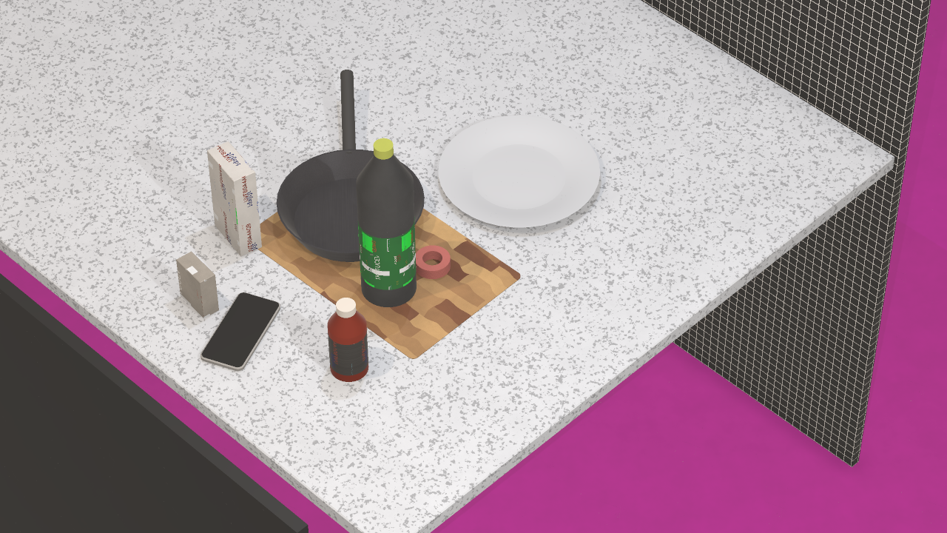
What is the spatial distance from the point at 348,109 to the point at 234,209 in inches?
13.00

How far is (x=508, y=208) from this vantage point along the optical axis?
170.25 inches

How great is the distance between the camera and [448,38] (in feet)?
15.172

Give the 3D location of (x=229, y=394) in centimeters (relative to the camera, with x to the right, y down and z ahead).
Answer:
(-37.4, 19.6, 405.2)

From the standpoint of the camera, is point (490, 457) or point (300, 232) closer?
point (490, 457)

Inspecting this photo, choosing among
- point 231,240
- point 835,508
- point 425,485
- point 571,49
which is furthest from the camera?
point 835,508

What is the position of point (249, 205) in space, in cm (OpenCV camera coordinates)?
(-35.5, -9.7, 418.8)

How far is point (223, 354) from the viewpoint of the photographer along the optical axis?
4.097m

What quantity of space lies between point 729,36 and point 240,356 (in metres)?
1.073

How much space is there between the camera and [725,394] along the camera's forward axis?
5110 mm

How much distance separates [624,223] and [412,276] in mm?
383

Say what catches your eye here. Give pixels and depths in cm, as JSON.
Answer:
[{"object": "box", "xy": [197, 284], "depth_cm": 411.2}, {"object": "bottle", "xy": [348, 342], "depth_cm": 400.3}]

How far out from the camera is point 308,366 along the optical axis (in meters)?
4.090

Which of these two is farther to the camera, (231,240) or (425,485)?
(231,240)

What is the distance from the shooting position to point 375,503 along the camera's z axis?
3.901 metres

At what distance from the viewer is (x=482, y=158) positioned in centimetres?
440.7

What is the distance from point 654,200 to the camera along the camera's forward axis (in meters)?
4.342

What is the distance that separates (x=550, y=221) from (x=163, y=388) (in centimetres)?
115.8
